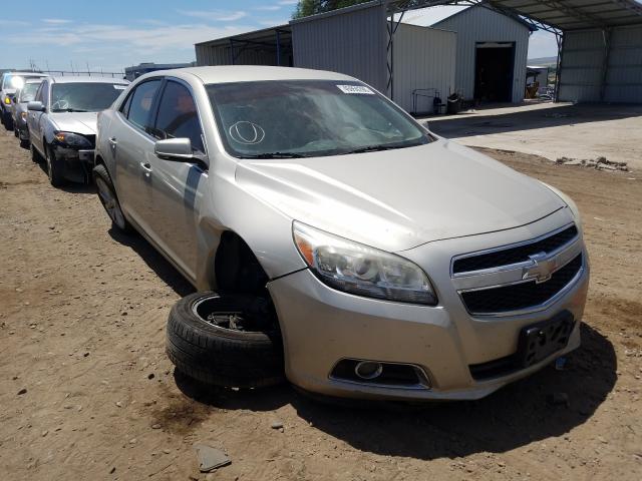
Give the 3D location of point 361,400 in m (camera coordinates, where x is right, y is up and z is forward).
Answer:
(0.19, -0.75, 2.49)

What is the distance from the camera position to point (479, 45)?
2884 cm

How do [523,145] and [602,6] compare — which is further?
[602,6]

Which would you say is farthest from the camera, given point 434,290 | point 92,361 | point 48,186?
point 48,186

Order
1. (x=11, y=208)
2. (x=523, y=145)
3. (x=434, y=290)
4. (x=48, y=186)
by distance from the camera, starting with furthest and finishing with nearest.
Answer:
(x=523, y=145), (x=48, y=186), (x=11, y=208), (x=434, y=290)

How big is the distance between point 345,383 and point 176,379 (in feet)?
3.67

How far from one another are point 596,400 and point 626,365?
0.46m

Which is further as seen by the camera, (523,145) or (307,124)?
(523,145)

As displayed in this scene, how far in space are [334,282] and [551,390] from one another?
1.41m

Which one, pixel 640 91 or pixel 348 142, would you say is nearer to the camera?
pixel 348 142

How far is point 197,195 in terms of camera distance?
10.3ft

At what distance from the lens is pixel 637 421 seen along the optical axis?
2549 millimetres

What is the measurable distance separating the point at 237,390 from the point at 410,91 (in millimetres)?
21557

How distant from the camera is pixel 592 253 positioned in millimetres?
4742

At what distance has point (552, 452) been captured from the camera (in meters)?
2.35

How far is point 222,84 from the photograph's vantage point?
11.9ft

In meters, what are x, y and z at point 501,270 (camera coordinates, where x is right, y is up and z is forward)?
(0.78, -0.13, 2.29)

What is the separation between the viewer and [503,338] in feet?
7.63

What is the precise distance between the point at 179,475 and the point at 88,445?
0.52m

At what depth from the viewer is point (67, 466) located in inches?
92.7

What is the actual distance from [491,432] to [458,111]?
22969 mm

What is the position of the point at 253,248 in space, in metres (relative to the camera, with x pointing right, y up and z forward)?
(-0.33, -0.04, 2.56)

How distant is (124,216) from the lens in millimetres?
5086
